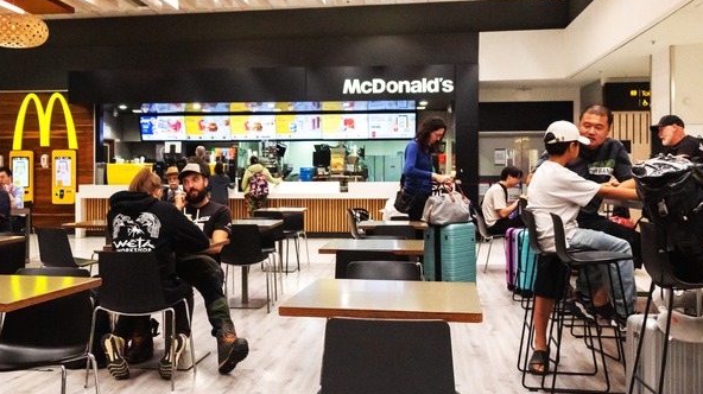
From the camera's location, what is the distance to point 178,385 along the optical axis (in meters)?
3.88

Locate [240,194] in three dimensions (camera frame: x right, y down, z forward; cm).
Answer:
(-210, -5, 1223)

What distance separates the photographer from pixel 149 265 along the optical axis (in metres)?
3.67

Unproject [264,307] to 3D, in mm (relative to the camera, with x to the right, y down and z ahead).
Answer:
(-850, 1081, 6271)

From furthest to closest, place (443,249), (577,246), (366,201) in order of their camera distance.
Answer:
(366,201)
(443,249)
(577,246)

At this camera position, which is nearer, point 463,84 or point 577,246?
point 577,246

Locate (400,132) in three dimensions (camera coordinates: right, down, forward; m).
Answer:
(0.99, -1.30, 13.30)

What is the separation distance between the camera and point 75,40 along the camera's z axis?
13.7 m

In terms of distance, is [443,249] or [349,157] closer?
[443,249]

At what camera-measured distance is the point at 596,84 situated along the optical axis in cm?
1296

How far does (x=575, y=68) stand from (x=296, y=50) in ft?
17.3

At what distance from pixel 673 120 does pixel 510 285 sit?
7.83 feet

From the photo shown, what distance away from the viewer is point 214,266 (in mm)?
4377

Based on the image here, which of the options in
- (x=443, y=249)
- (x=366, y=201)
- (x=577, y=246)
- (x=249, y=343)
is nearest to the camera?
(x=577, y=246)

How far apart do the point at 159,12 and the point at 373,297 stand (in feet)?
40.5

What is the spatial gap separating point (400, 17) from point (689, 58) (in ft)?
17.8

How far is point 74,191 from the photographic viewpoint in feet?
44.3

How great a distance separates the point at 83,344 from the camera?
279 cm

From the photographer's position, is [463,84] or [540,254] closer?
[540,254]

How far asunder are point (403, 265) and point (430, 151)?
2391mm

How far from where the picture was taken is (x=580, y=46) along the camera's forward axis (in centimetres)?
1159

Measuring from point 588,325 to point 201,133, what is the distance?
10.6 m

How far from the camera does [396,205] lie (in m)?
6.18
